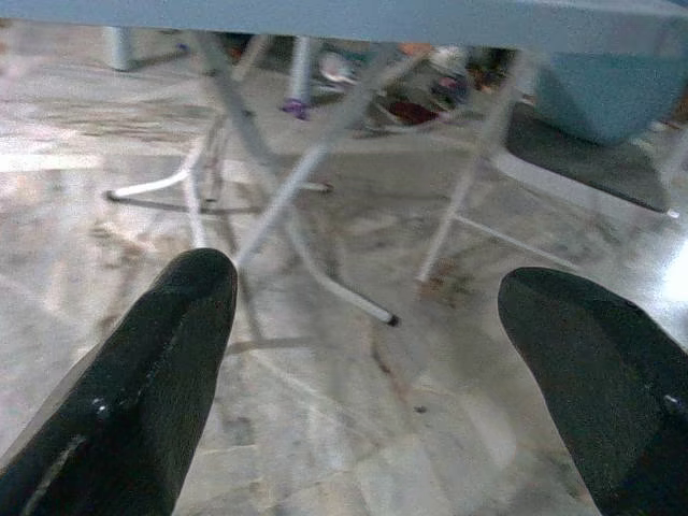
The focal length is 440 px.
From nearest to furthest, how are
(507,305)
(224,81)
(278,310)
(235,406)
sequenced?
(507,305), (224,81), (235,406), (278,310)

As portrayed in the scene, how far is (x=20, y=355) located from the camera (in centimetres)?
80.9

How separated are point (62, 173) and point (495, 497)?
4.182 feet

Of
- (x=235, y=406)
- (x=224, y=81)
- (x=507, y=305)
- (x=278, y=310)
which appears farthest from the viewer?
(x=278, y=310)

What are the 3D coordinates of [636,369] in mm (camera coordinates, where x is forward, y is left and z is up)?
(63, -42, -16)

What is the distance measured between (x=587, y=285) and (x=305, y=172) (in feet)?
2.067

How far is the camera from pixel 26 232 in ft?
3.249

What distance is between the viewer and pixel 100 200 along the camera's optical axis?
3.627 feet

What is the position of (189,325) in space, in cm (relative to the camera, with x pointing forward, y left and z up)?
(7.1, 2.5, -1.1)

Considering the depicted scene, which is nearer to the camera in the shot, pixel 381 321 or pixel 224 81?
pixel 224 81

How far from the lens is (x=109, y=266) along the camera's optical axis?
977 millimetres

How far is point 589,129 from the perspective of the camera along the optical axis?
1.016m

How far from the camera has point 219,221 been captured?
45.42 inches

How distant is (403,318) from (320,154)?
527mm

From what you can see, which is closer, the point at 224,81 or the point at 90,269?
the point at 224,81

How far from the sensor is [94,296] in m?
0.919

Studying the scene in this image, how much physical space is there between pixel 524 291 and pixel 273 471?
0.791m

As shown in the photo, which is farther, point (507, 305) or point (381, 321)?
point (381, 321)

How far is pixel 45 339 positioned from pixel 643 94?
1340 millimetres

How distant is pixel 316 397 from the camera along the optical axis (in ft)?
2.875

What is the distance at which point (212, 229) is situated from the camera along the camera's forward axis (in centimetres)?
113.0

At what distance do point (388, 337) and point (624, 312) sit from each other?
0.955m

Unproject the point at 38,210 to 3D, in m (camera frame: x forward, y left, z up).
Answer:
(1.044, 0.742, 0.113)
